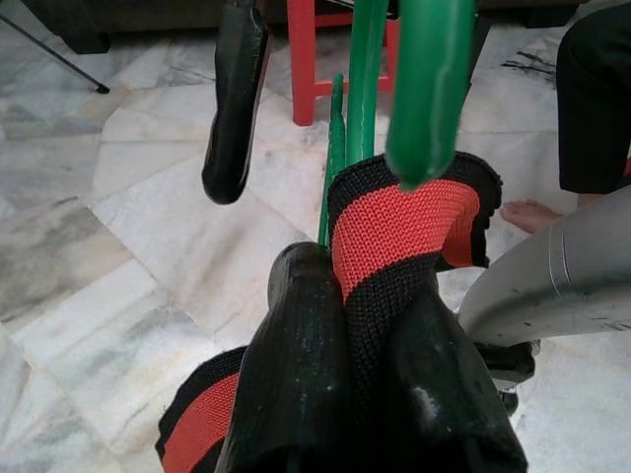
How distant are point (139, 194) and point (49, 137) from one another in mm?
413

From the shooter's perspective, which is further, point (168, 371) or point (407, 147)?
point (168, 371)

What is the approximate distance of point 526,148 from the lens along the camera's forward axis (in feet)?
3.496

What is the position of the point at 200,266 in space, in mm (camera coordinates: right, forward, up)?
(-279, 944, -72)

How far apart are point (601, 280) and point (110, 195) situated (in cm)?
111.0

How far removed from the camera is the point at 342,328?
6.1cm

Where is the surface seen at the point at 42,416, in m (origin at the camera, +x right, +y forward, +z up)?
(-0.562, 0.808, -0.368)

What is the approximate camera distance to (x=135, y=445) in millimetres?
763

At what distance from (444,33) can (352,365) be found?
5.1 cm

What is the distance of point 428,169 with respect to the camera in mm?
65

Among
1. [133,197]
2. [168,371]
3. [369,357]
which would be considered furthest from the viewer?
[133,197]

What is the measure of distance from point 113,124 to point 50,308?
58.9 cm

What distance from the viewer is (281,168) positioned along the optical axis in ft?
3.522

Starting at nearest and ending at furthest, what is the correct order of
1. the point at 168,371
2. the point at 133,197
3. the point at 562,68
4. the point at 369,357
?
1. the point at 369,357
2. the point at 562,68
3. the point at 168,371
4. the point at 133,197

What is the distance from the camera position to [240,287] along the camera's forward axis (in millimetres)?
908

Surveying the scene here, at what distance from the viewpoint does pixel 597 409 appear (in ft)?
2.362

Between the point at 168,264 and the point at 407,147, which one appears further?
the point at 168,264

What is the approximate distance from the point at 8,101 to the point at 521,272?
1.616 m

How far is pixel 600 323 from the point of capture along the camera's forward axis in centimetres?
30.9

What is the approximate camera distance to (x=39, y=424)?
0.801 m

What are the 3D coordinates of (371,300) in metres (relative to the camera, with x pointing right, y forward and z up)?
(0.008, 0.062, -0.010)

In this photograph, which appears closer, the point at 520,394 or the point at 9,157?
the point at 520,394

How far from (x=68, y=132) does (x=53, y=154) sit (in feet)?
0.290
